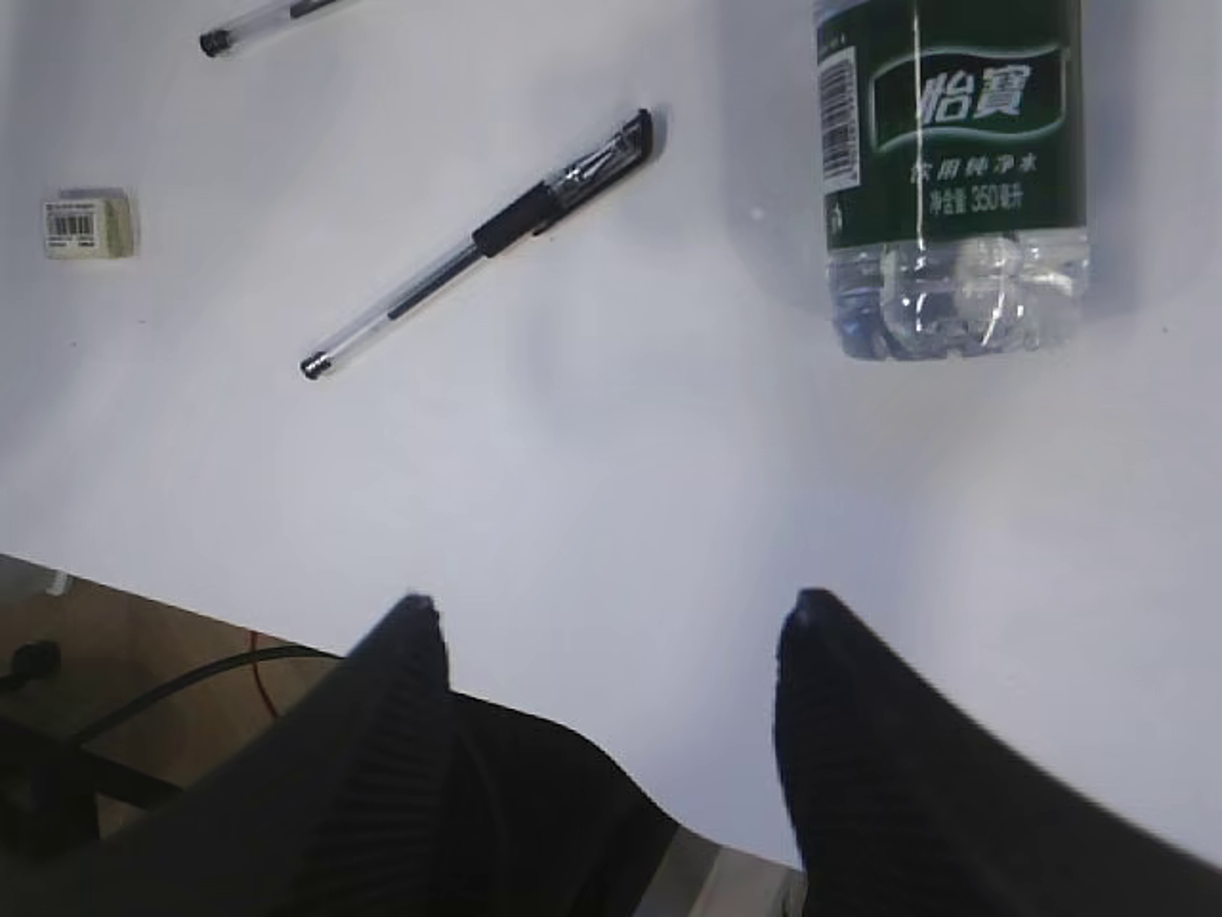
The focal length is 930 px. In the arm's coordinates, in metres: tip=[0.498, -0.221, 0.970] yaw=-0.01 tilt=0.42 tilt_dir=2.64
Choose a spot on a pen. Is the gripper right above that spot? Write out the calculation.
Pen: at (621, 153)
Going straight down, the gripper lands at: (809, 383)
Gap right in the image ≈ -0.059 m
Gap up in the image ≈ 0.066 m
Image right, in the arm's axes = (cos(yaw), sin(yaw)) = (cos(-0.01), sin(-0.01)) = (1.000, -0.010)
Image up, in the arm's axes = (-sin(yaw), cos(yaw)) = (0.010, 1.000)
Move = gap right × image right + gap up × image up = -0.059 × (1.000, -0.010) + 0.066 × (0.010, 1.000) = (-0.058, 0.067) m
New position = tip + move = (0.498, -0.221) + (-0.058, 0.067) = (0.440, -0.154) m
Distance to move = √((-0.058)² + 0.067²) = 0.089 m
Lined up (within 0.02 m)? 0.089 ≥ 0.02, so no
